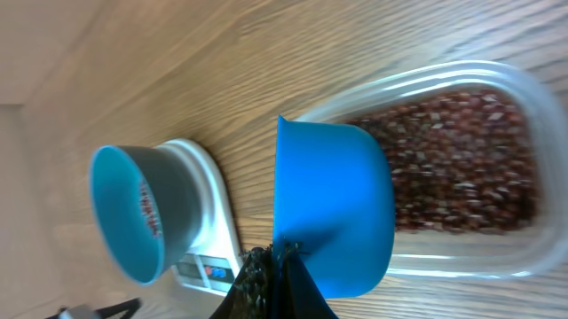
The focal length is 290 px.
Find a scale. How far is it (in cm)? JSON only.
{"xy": [208, 268], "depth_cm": 39.6}
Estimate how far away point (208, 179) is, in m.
0.351
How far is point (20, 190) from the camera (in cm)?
87.6
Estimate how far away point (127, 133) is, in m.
0.503
